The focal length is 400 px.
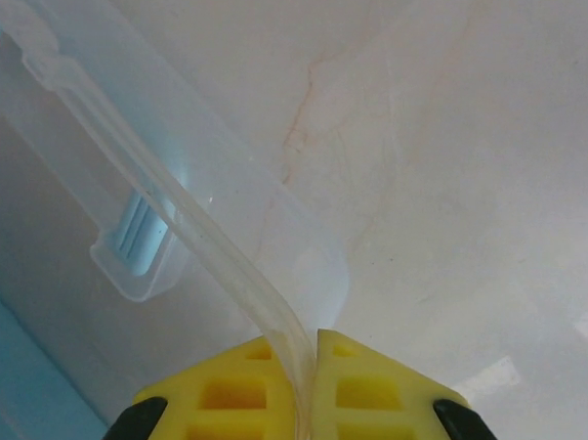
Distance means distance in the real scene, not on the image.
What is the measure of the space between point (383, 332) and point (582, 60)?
0.11 m

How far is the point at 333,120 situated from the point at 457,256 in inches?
2.62

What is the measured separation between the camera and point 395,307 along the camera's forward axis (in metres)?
0.15

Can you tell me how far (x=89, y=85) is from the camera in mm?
175

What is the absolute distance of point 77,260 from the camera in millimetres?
198

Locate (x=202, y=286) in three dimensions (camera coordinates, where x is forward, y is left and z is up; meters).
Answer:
(0.178, 0.040, -0.029)

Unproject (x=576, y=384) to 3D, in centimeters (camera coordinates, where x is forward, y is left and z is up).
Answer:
(13.9, -9.8, -5.7)

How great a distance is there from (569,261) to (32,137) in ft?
0.77

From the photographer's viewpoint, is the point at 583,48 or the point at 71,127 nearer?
the point at 583,48

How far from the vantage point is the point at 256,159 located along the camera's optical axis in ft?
0.52

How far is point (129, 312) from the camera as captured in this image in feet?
0.64

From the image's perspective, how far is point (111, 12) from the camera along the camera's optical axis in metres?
0.17

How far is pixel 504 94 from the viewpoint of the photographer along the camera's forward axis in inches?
5.09

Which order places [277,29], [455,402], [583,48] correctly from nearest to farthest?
[455,402], [583,48], [277,29]

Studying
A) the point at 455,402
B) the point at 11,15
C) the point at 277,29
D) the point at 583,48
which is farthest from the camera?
the point at 11,15

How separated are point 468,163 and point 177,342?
14.7 cm

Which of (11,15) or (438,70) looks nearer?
(438,70)

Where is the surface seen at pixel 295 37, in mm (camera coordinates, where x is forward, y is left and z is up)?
(146, -1, 67)

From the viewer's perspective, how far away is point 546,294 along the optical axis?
13.7 centimetres

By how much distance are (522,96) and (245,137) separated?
9.8 centimetres

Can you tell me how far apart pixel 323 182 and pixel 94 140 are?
10.5 centimetres

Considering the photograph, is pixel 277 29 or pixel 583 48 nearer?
pixel 583 48

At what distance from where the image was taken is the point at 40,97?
0.611 feet
